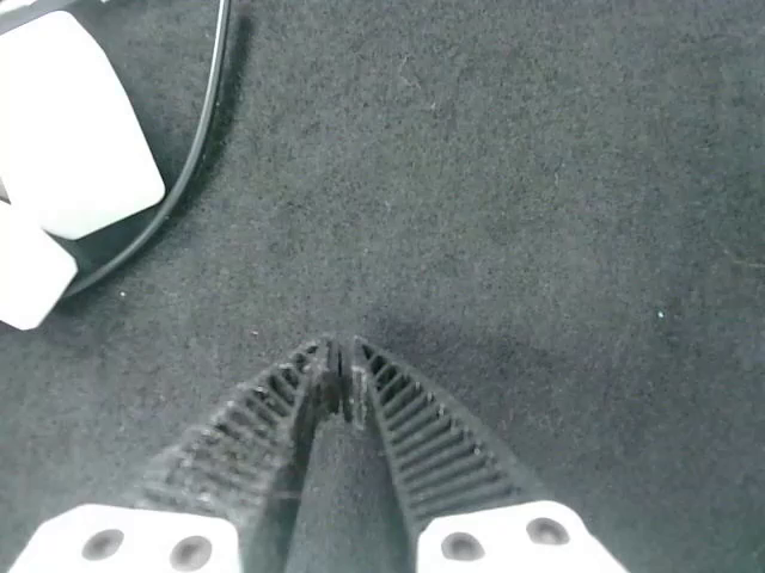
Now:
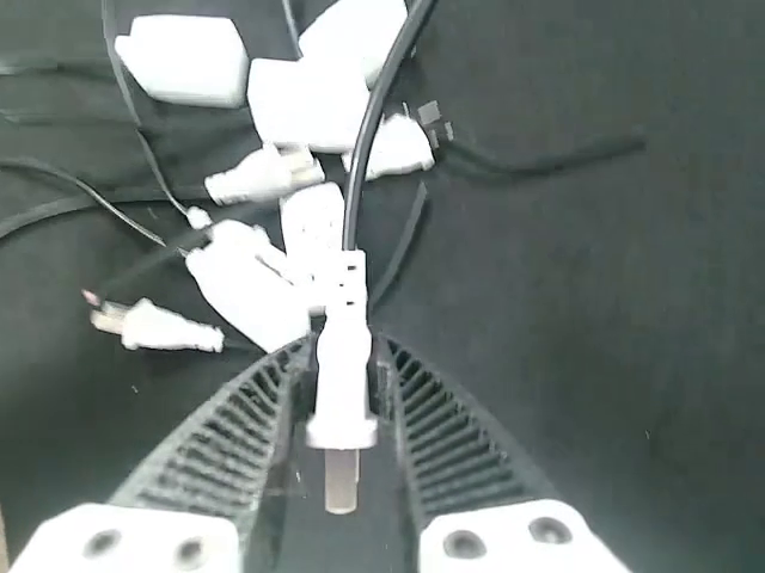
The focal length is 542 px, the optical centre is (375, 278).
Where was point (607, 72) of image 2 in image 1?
out of view
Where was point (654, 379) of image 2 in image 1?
[662, 245]
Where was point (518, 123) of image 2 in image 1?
out of view
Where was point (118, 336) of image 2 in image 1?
out of view
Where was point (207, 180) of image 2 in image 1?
out of view
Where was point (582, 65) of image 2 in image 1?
out of view
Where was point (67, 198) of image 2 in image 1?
out of view
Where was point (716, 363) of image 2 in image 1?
[753, 199]
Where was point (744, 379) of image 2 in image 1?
out of view
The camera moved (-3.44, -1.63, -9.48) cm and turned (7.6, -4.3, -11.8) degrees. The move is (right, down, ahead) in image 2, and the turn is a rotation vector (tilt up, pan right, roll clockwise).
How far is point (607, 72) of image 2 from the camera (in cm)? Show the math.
Same point in image 1: out of view, so can't triangulate
Depth ≈ 26.3 cm
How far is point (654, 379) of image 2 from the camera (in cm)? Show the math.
Same point in image 1: (662, 245)
Lens distortion: small
With the camera's turn undone = (662, 245) rotated by (-7.6, 4.3, 11.8) degrees = (712, 384)
Disparity in x = 712 − 654 = 58 px
Pixels from centre = 712 − 375 = 337 px
Depth = (focal length × move right − pixels from centre × move ahead) / disparity = (542 × (-3.44) − 337 × (-9.48)) / 58 = (-1864.48 − (-3194.76)) / 58 = 1330.28 / 58 = 22.9 cm
